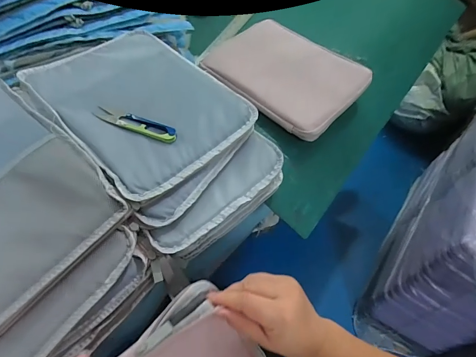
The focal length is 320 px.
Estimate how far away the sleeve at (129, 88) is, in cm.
46.2
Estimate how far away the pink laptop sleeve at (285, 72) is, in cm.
62.2
